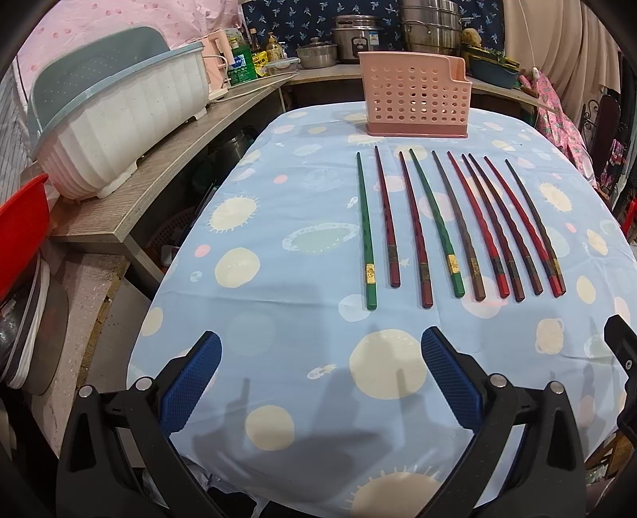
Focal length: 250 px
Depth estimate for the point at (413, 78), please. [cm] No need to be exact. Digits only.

28

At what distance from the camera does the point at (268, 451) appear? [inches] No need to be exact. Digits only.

5

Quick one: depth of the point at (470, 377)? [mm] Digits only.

67

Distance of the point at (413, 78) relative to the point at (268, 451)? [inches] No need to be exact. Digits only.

18

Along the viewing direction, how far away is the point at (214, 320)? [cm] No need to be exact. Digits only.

19

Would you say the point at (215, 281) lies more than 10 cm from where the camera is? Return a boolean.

true

